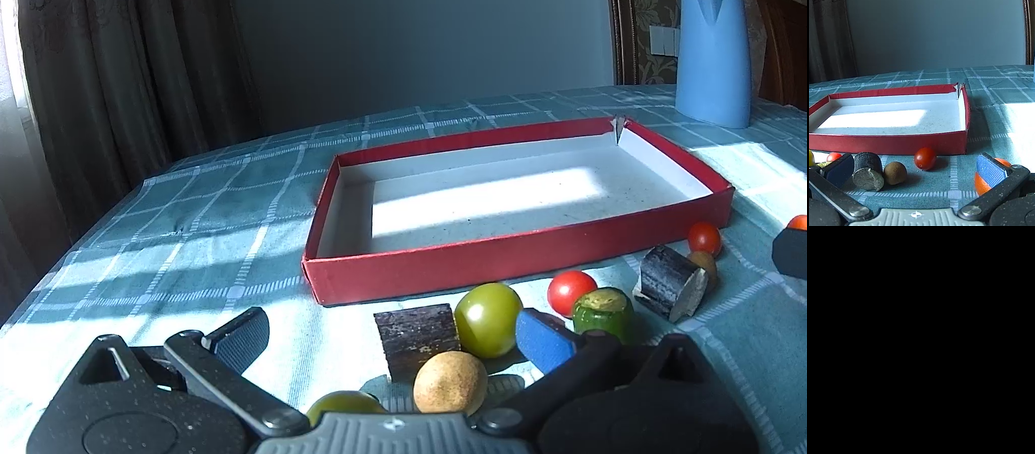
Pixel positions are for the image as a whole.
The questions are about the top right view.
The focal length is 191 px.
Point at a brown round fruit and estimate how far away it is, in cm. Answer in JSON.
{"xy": [894, 173], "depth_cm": 19.3}
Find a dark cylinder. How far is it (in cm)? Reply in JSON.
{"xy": [867, 170], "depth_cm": 18.6}
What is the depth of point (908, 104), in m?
0.404
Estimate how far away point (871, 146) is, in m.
0.249
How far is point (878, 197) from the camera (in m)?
0.179
